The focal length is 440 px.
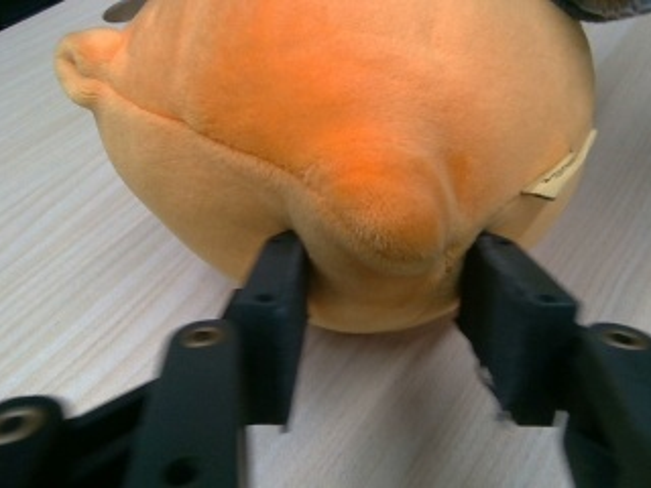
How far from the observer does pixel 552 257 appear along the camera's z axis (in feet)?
0.485

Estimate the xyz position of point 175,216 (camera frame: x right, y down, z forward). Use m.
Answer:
(-0.034, -0.006, 0.103)

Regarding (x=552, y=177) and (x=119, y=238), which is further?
(x=119, y=238)

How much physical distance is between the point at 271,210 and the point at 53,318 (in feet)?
0.413

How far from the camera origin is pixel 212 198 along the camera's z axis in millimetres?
94

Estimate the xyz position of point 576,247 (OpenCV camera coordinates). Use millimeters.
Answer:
(88, 1, 149)

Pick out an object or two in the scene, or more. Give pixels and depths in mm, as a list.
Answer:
- orange plush toy (344, 123): 81 mm

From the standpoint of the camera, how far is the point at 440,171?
8.2 cm

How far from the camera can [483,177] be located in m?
0.086

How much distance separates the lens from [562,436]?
0.073 meters

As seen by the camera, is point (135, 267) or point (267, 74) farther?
point (135, 267)

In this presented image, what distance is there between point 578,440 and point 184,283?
140 mm

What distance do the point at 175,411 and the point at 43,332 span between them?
143 mm

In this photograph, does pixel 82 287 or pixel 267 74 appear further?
pixel 82 287

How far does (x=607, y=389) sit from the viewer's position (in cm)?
5.7

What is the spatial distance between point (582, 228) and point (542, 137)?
2.57 inches

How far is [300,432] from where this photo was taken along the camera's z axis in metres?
0.128

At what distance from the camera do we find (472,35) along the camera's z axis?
0.098 meters
